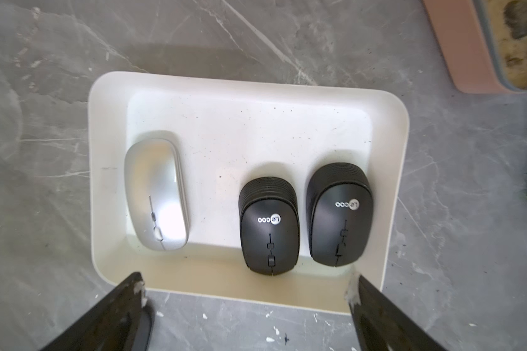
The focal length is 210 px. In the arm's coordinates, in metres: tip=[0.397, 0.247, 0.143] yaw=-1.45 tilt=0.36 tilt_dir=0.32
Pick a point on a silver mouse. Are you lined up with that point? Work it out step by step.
Silver mouse: pixel (157, 195)
Going straight down, the gripper lands at: (252, 207)
Error right in the picture ≈ -0.096 m
Error up in the picture ≈ 0.005 m
Picture right, in the arm's axes = (cos(yaw), sin(yaw)) = (cos(-1.45), sin(-1.45)) = (0.121, -0.993)
Picture up, in the arm's axes = (-sin(yaw), cos(yaw)) = (0.993, 0.121)
Move = error right × picture right + error up × picture up = -0.096 × (0.121, -0.993) + 0.005 × (0.993, 0.121) = (-0.007, 0.096) m
New position = tip + move = (0.397, 0.247) + (-0.007, 0.096) = (0.390, 0.343) m
Distance to move = √((-0.007)² + 0.096²) = 0.096 m
Lined up (within 0.02 m)? 0.096 ≥ 0.02, so no
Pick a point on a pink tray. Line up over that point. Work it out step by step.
Pink tray: pixel (444, 38)
Going straight down, the gripper lands at: (252, 207)
Error right in the picture ≈ 0.167 m
Error up in the picture ≈ 0.143 m
Picture right, in the arm's axes = (cos(yaw), sin(yaw)) = (cos(-1.45), sin(-1.45)) = (0.121, -0.993)
Picture up, in the arm's axes = (-sin(yaw), cos(yaw)) = (0.993, 0.121)
Move = error right × picture right + error up × picture up = 0.167 × (0.121, -0.993) + 0.143 × (0.993, 0.121) = (0.162, -0.149) m
New position = tip + move = (0.397, 0.247) + (0.162, -0.149) = (0.559, 0.098) m
Distance to move = √(0.162² + (-0.149)²) = 0.220 m
Already lined up (within 0.02 m)? 0.220 ≥ 0.02, so no
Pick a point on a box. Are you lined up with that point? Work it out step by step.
Box: pixel (107, 169)
Going straight down, the gripper lands at: (252, 207)
Error right in the picture ≈ -0.153 m
Error up in the picture ≈ 0.028 m
Picture right, in the arm's axes = (cos(yaw), sin(yaw)) = (cos(-1.45), sin(-1.45)) = (0.121, -0.993)
Picture up, in the arm's axes = (-sin(yaw), cos(yaw)) = (0.993, 0.121)
Move = error right × picture right + error up × picture up = -0.153 × (0.121, -0.993) + 0.028 × (0.993, 0.121) = (0.009, 0.155) m
New position = tip + move = (0.397, 0.247) + (0.009, 0.155) = (0.406, 0.402) m
Distance to move = √(0.009² + 0.155²) = 0.155 m
Lined up (within 0.02 m)? 0.155 ≥ 0.02, so no
